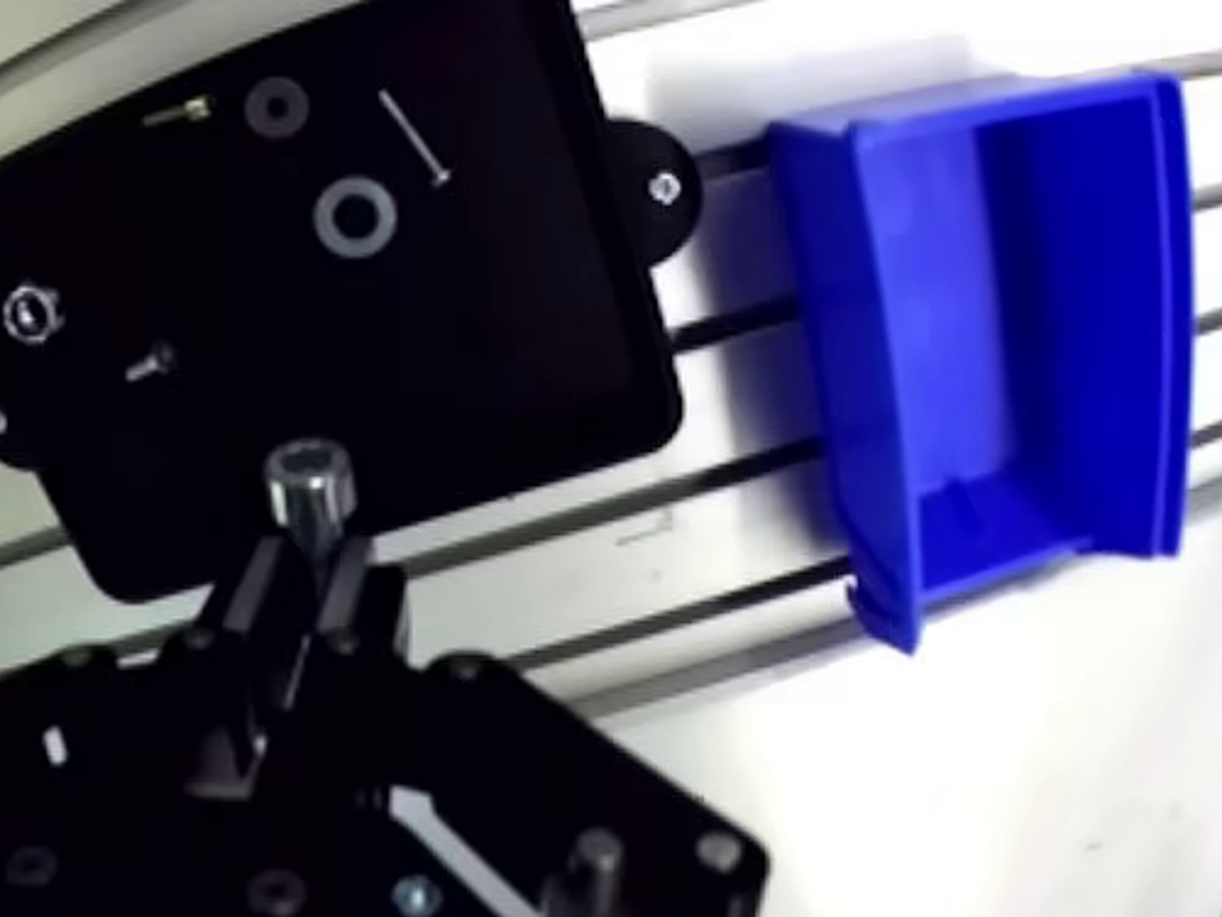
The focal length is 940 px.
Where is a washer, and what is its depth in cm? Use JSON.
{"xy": [350, 189], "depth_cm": 25.4}
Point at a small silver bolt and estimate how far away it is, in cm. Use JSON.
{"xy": [663, 184], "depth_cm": 25.1}
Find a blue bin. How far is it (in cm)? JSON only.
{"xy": [988, 196], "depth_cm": 26.1}
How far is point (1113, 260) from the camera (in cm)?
22.5
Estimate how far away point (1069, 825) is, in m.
0.377
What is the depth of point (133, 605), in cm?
29.7
